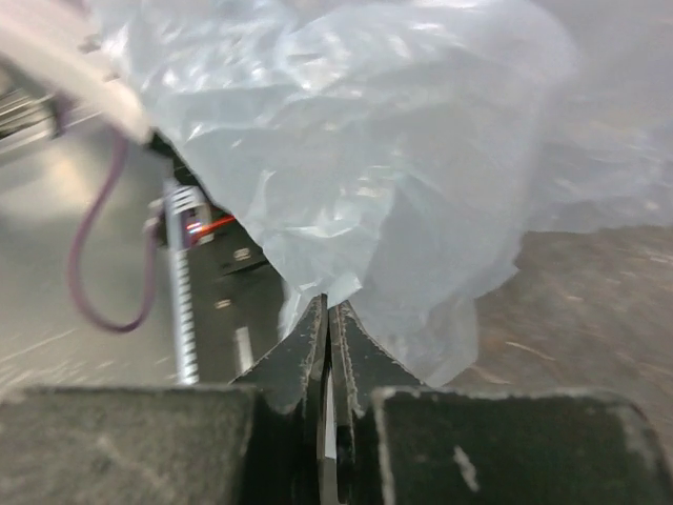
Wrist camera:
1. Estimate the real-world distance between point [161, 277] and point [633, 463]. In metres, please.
0.500 m.
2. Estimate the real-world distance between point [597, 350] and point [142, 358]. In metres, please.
0.401 m.
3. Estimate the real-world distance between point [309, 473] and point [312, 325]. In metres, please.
0.054 m.
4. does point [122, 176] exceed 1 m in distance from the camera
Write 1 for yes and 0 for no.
0
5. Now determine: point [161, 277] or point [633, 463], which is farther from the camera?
Point [161, 277].
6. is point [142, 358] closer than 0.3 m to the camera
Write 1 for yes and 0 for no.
0
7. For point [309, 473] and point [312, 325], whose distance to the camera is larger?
Point [312, 325].
